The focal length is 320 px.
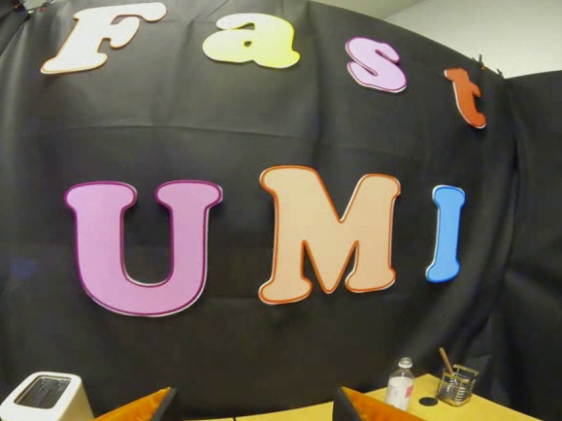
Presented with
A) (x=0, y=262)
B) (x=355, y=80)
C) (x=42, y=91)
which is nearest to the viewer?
(x=0, y=262)

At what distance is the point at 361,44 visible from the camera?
71.6 centimetres

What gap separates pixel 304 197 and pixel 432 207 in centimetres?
35.5

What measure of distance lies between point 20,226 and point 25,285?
13.8 centimetres

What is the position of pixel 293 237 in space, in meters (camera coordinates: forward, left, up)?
(0.593, -0.025, -0.058)

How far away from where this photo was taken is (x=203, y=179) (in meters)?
0.567

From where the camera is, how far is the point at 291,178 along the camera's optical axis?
23.52 inches

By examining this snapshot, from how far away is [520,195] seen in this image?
32.13 inches

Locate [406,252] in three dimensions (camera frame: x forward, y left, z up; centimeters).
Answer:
(68.6, -29.8, -10.5)

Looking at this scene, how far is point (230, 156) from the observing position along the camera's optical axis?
0.585 meters

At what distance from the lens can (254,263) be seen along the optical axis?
23.00 inches

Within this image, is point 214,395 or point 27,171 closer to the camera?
point 27,171

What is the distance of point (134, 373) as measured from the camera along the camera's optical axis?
0.503 meters

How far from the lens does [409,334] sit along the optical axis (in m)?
0.707

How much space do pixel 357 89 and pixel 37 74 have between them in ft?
2.500

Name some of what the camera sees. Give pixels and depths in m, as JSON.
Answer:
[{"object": "toaster", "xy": [45, 399], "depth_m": 0.320}]

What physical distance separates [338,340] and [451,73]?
953 millimetres

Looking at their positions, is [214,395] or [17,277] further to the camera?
[214,395]
